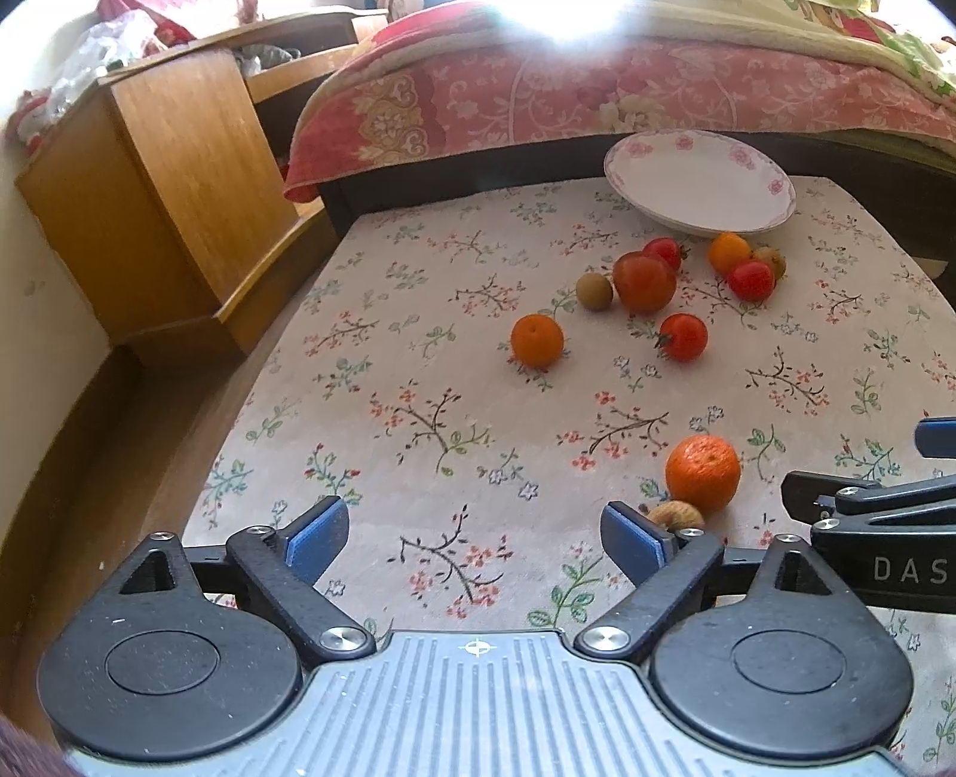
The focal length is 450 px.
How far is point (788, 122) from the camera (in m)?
0.33
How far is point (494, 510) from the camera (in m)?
0.21
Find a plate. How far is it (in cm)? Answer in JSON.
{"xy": [705, 184], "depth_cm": 36.6}
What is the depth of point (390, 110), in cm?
41.1
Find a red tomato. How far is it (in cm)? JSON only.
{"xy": [682, 341], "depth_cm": 23.7}
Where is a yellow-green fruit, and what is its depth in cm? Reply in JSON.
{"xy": [596, 292], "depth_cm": 28.4}
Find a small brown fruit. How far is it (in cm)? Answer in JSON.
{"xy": [675, 516], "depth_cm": 16.6}
